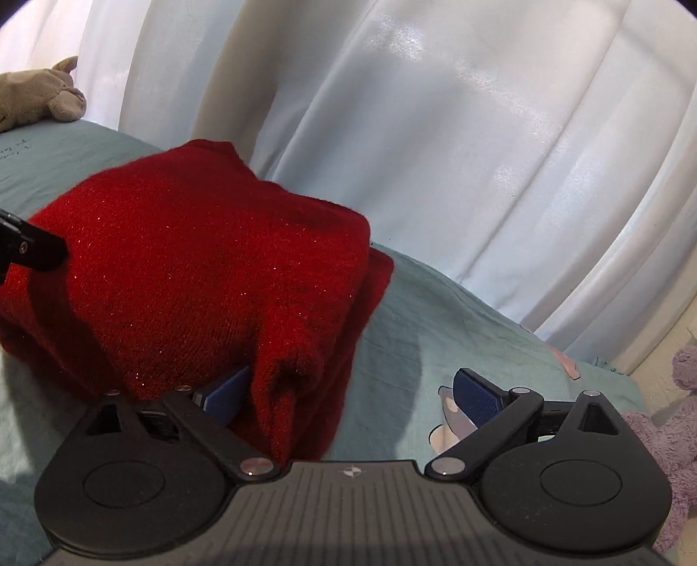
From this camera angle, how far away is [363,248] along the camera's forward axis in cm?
24.8

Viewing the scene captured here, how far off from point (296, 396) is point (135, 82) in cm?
60.5

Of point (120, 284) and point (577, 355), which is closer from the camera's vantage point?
point (120, 284)

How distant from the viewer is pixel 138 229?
0.140 m

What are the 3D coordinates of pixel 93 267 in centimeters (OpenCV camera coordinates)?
(-11.8, -1.4, 11.2)

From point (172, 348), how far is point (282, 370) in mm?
48

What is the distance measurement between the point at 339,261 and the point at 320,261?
1.7cm

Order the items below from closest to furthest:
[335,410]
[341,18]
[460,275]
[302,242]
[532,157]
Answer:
[335,410], [302,242], [341,18], [532,157], [460,275]

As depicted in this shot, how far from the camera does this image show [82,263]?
11.0 centimetres

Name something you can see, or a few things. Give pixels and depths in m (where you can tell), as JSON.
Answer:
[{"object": "red garment", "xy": [196, 270], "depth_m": 0.144}, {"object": "purple plush toy", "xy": [667, 436]}]

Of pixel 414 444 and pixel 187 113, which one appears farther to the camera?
pixel 187 113

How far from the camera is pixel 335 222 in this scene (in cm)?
25.5

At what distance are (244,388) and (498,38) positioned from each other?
482 millimetres

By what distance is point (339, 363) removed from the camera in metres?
0.181

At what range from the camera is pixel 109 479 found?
0.043 metres

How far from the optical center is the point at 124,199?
14.8 cm

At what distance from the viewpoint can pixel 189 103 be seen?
0.405 m

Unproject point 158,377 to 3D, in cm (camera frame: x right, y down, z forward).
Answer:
(-8.1, 3.3, 11.5)
